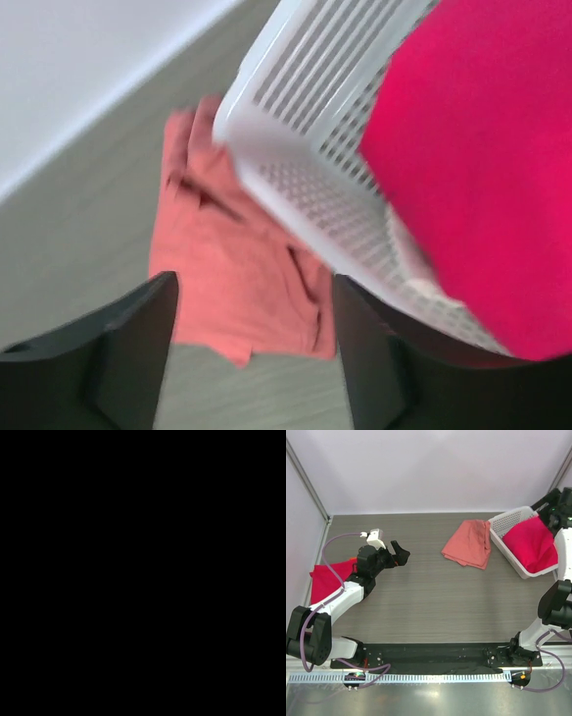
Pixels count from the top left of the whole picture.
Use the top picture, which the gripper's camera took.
Measured from the fingertips, the basket at (318, 147) is 225 mm away.
